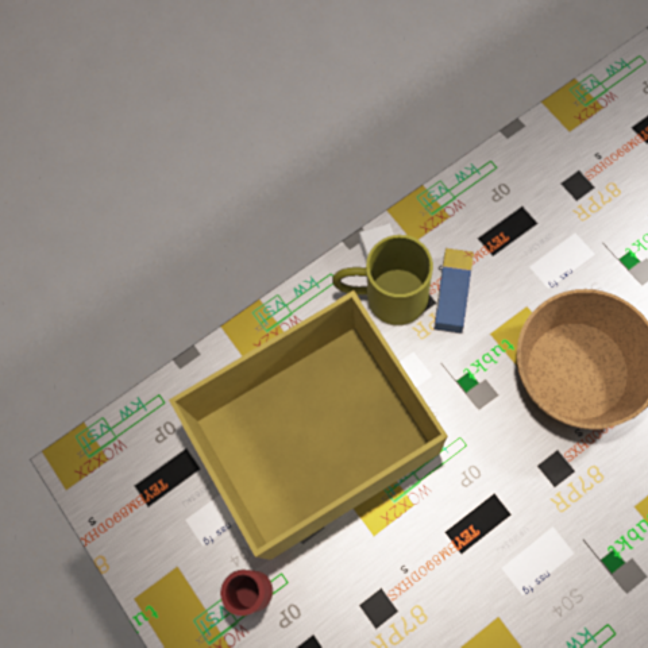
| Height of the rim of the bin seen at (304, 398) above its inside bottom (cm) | 10.5cm |
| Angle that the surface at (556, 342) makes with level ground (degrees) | 0° |
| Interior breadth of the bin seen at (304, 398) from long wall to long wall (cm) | 15.9cm |
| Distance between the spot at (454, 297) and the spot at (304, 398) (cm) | 19.4cm |
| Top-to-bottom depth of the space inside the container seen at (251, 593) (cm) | 6.3cm |
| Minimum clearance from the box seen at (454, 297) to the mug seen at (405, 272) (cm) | 1.0cm |
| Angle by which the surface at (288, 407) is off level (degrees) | 0° |
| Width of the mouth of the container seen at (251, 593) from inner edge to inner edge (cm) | 3.1cm |
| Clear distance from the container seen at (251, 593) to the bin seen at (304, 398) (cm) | 1.4cm |
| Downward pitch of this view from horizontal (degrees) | 72° |
